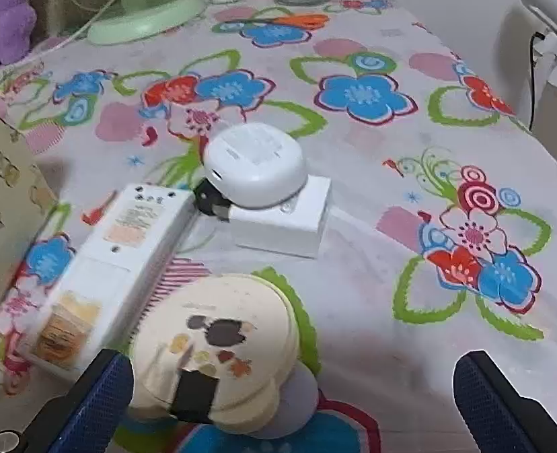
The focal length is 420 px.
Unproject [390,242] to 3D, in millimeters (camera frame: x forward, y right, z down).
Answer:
(211, 58, 8)

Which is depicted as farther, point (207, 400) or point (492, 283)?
point (492, 283)

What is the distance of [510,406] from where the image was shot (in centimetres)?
7.6

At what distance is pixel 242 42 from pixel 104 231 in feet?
0.953

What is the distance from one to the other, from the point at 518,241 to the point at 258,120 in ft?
0.647

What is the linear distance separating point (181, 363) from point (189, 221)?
94mm

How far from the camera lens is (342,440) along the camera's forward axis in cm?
14.6

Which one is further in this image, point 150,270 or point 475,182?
point 475,182

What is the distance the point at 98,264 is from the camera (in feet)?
0.629

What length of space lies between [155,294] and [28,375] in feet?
0.266

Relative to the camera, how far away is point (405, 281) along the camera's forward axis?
194 mm

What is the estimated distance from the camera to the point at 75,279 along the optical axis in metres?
0.187

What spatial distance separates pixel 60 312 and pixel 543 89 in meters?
0.759

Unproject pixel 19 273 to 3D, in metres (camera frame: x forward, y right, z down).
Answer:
(0.218, -0.159, 0.028)

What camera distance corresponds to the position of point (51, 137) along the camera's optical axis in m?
0.319

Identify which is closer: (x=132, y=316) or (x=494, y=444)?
(x=494, y=444)

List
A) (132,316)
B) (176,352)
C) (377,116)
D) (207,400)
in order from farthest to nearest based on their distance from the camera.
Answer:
1. (377,116)
2. (132,316)
3. (176,352)
4. (207,400)

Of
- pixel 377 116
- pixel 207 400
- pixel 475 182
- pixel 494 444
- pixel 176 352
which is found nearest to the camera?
pixel 494 444

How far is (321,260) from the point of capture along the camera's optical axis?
20.8 cm

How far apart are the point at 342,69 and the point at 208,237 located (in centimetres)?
21.4

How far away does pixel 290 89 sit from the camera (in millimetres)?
328

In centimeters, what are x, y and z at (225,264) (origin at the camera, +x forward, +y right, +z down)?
(21.1, -2.7, 1.9)

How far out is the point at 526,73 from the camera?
726mm
